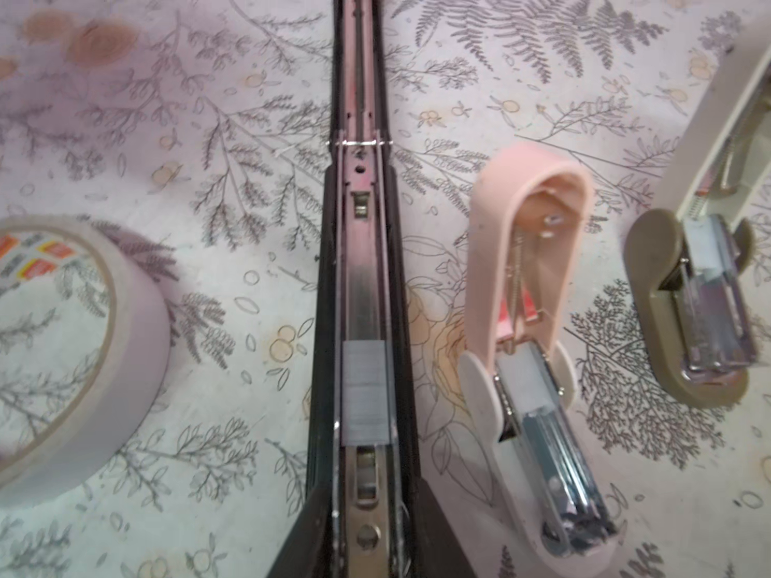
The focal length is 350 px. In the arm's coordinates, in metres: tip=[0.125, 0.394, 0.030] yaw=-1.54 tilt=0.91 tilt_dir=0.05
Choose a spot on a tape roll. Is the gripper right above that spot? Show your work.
Tape roll: pixel (19, 385)
Spot straight below the gripper: (367, 500)
Gap right in the picture ≈ -0.128 m
Gap up in the picture ≈ 0.035 m
Picture right, in the arm's axes = (cos(yaw), sin(yaw)) = (cos(-1.54), sin(-1.54)) = (0.031, -1.000)
Picture up, in the arm's axes = (-sin(yaw), cos(yaw)) = (1.000, 0.031)
Move = gap right * picture right + gap up * picture up = -0.128 * (0.031, -1.000) + 0.035 * (1.000, 0.031) = (0.031, 0.129) m
Target = tip + move = (0.125, 0.394) + (0.031, 0.129) = (0.156, 0.523) m
Length of the move = sqrt(0.031^2 + 0.129^2) = 0.133 m
Lined up (within 0.02 m)? 0.133 >= 0.02, so no
